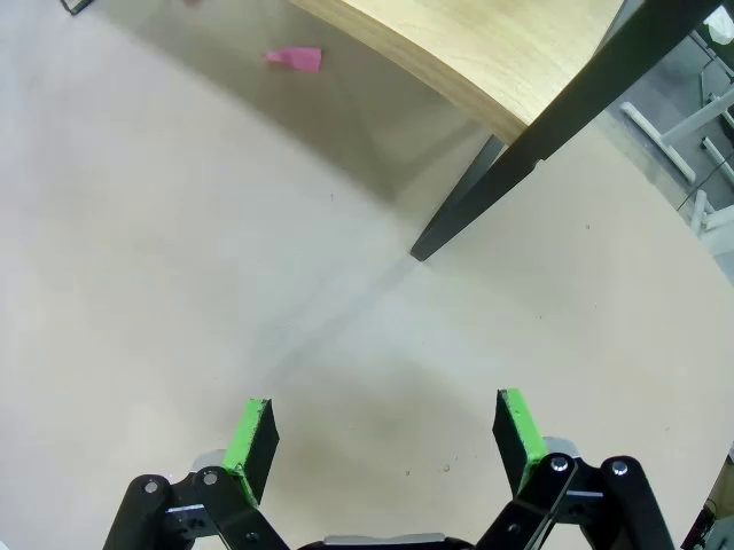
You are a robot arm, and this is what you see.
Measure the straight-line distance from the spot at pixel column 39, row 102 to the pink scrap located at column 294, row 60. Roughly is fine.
23 cm

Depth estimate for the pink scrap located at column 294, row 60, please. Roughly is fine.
28 cm

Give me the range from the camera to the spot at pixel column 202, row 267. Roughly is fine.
25 cm

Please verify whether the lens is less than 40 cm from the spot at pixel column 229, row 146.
Yes

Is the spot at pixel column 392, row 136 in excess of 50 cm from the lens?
No

